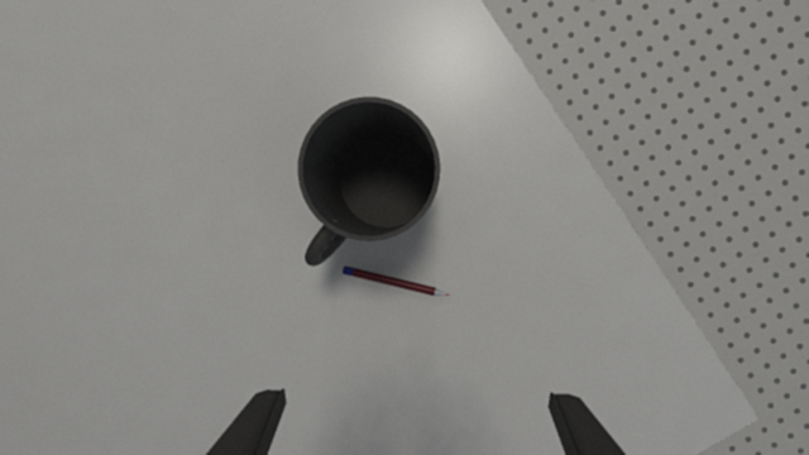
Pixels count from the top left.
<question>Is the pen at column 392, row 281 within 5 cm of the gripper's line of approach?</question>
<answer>Nope</answer>
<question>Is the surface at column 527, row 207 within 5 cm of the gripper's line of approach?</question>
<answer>Nope</answer>
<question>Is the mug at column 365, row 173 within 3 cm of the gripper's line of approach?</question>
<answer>Nope</answer>
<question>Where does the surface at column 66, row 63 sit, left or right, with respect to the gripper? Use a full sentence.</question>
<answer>Relative to my fingers, the surface at column 66, row 63 is on my left.</answer>
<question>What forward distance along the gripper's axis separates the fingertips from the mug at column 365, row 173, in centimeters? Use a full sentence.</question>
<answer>The gripper's remaining advance to be level with the mug at column 365, row 173 is 26.7 cm.</answer>
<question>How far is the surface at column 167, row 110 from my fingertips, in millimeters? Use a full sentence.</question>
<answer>Measured at the fingertips, my distance to the surface at column 167, row 110 is 365 mm.</answer>
